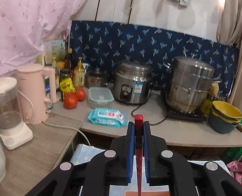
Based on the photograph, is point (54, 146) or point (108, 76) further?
point (108, 76)

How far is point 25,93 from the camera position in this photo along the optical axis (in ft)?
1.640

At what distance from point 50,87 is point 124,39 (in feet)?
2.307

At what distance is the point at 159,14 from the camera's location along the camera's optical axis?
1.016 meters

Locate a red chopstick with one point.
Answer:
[138,161]

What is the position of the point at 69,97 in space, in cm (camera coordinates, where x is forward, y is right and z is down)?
(78.6, -29.1, 0.0)

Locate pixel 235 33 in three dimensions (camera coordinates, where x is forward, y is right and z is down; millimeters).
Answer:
(838, 944, -533)

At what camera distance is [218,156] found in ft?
2.705

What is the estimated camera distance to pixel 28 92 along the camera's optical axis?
1.655 ft

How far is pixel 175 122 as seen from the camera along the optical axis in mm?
815

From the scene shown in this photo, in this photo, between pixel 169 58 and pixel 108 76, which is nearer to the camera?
pixel 169 58

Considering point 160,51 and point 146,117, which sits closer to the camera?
point 146,117

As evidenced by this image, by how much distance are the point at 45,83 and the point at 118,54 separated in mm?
638

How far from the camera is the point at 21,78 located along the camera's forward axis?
47.8 cm

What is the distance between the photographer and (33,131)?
526mm

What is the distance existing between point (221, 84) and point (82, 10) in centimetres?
133.9

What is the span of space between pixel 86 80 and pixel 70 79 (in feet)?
0.503

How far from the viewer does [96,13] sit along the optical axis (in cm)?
107.3
